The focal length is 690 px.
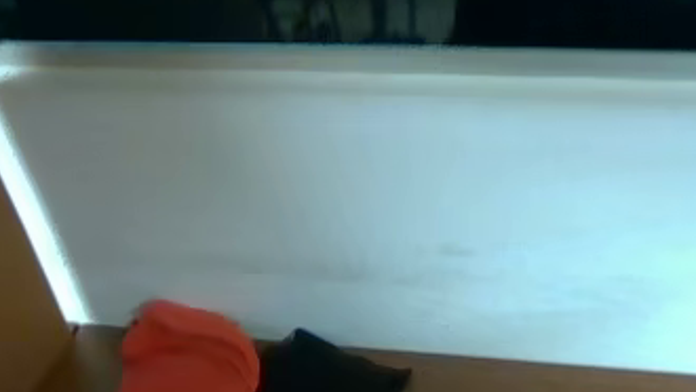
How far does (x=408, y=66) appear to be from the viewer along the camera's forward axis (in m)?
0.672

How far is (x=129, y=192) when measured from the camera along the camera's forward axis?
2.673ft

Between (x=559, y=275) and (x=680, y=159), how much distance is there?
0.606ft

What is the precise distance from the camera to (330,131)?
71.2 cm

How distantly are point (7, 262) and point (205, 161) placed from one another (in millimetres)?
274

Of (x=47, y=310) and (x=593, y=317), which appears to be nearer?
(x=593, y=317)

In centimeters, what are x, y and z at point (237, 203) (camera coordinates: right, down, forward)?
(-12.4, 1.0, 79.0)

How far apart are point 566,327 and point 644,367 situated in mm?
118

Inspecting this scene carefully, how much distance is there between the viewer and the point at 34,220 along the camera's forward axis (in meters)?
0.864

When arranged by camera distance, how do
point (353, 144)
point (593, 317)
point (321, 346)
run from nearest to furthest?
point (353, 144), point (593, 317), point (321, 346)

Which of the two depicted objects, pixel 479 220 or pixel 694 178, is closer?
pixel 694 178

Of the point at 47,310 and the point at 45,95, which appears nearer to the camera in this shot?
the point at 45,95

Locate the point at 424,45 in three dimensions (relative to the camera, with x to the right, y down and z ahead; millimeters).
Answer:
(79, -151, 700)

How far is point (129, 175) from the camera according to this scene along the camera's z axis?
31.50 inches

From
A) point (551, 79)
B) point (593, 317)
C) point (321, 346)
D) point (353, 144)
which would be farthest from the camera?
point (321, 346)

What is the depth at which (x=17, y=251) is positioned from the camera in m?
0.837

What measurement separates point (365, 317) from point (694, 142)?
42.8 centimetres

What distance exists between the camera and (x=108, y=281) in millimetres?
908

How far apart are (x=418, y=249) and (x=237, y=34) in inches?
11.95

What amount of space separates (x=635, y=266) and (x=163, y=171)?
0.533m

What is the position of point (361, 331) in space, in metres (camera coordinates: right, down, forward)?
(0.018, 0.175, 0.868)

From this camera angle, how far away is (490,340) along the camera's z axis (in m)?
0.830

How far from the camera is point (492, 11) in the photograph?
67.5 centimetres
